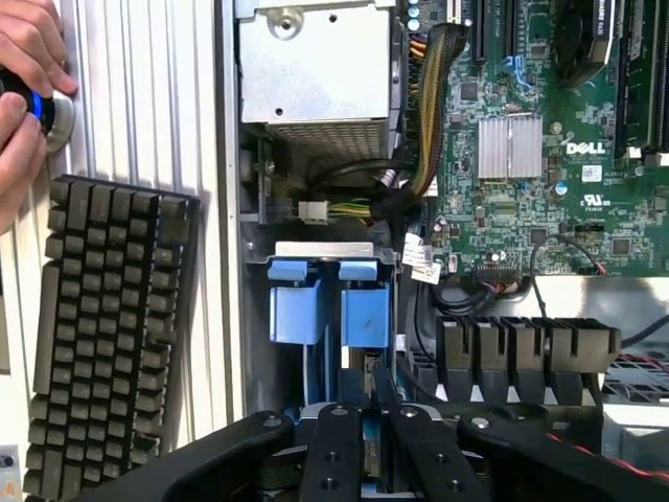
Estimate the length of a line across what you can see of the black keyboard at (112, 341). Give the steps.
True size ≈ 12.3 cm
Opposite edges: (37, 335), (178, 348)
Apparent size = √((178 - 37)² + (348 - 335)²) = 142 px
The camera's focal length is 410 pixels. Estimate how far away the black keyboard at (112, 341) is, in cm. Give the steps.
Depth = focal length · true size / apparent size = 410 · 12.3 / 142 = 35.5 cm
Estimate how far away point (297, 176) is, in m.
0.23
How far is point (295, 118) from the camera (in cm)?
17.3
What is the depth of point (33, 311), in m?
0.39
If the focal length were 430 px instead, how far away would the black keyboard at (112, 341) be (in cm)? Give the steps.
Depth = focal length · true size / apparent size = 430 · 12.3 / 142 = 37.2 cm
